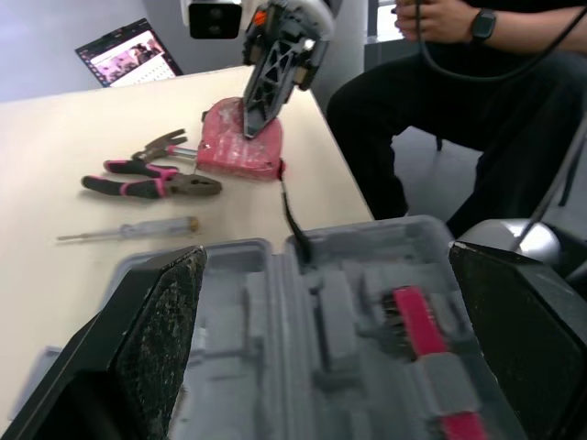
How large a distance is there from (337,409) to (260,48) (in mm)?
234

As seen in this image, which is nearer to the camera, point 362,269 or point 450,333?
point 450,333

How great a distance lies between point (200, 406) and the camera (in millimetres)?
190

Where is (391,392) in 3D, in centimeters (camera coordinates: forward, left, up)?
(18.8, -4.9, -8.9)

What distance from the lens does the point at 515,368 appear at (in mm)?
74

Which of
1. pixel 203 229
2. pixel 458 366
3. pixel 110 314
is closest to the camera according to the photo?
pixel 110 314

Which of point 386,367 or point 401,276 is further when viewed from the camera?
point 401,276

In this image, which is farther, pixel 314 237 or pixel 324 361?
pixel 314 237

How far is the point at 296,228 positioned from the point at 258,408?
0.127 meters

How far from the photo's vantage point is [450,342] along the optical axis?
0.662ft

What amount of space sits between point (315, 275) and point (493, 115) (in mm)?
723

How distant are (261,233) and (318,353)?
0.398ft

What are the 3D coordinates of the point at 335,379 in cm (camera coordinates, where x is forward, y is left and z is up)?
(19.5, -2.1, -8.4)

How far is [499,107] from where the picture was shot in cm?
75.9

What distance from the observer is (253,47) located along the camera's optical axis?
25.4cm

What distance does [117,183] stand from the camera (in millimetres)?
363

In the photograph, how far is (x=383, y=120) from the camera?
908mm

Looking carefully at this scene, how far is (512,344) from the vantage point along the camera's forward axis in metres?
0.074

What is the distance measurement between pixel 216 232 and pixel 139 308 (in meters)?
0.247

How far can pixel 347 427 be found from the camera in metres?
0.177

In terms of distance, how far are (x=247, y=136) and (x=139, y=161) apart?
7.18 inches

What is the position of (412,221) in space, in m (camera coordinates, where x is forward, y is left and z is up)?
(0.270, -0.086, 0.001)

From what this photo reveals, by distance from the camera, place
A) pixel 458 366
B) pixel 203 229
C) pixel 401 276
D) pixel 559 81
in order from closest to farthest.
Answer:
1. pixel 458 366
2. pixel 401 276
3. pixel 203 229
4. pixel 559 81
